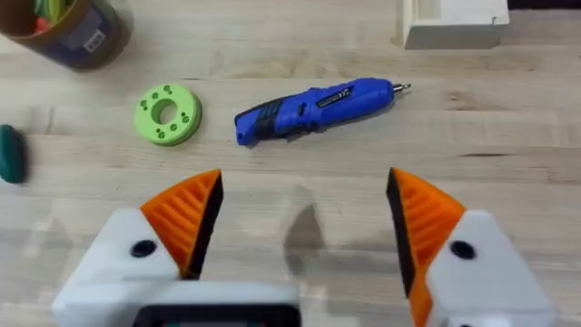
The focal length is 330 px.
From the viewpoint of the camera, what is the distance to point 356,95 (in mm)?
403

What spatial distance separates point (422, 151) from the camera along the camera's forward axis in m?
0.414

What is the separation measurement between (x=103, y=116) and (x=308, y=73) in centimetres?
30.5

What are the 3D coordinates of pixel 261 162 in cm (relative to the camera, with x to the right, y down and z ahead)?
(-4.3, 0.5, 43.8)

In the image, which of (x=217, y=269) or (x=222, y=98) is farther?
(x=222, y=98)

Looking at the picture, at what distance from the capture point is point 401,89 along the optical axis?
432 millimetres

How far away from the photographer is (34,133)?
1.629ft

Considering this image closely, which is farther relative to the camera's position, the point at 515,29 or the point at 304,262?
the point at 515,29

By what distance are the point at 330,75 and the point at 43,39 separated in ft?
1.229

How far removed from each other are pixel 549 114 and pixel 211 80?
1.450 ft

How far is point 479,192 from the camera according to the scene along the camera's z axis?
394 mm

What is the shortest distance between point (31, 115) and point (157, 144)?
0.219m

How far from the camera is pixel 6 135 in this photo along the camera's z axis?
0.469 meters

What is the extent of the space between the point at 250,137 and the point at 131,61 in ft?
0.793

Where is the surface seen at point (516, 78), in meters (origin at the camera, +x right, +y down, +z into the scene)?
(0.281, -0.101, 0.421)

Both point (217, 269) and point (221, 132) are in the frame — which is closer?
point (217, 269)

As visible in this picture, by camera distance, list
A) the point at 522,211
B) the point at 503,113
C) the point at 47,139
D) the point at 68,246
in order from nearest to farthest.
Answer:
the point at 522,211 < the point at 503,113 < the point at 68,246 < the point at 47,139

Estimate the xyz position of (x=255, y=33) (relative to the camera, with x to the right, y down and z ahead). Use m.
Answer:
(-0.057, -0.184, 0.489)

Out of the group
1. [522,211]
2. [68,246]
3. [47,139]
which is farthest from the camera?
[47,139]

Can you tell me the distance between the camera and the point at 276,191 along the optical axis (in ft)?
1.399

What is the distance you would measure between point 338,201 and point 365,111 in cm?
11.6

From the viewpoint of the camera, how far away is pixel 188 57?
0.493 m

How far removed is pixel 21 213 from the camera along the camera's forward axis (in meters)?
0.466
